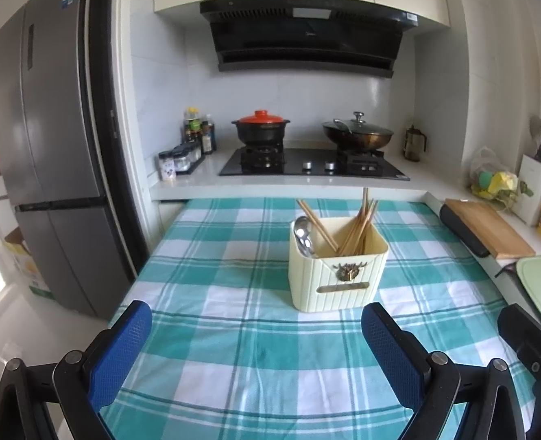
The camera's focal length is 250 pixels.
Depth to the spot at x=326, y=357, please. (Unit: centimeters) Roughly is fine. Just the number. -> 35
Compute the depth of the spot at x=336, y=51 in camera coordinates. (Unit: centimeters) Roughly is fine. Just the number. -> 98
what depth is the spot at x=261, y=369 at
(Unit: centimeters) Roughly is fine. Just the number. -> 34
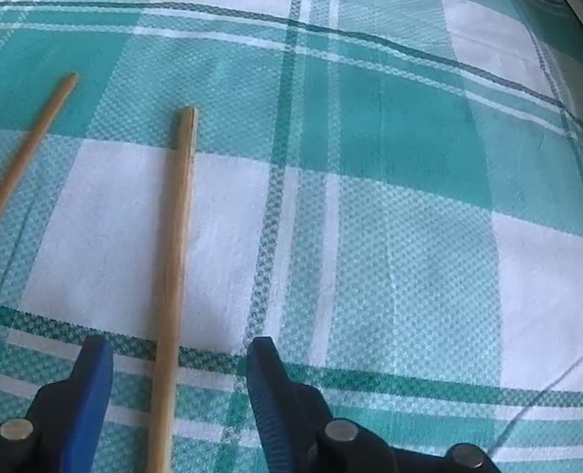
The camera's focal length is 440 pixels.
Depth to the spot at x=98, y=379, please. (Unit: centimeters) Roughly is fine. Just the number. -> 9
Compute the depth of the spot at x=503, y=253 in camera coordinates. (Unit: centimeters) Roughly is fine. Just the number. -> 18
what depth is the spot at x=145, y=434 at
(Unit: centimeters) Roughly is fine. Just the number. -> 12
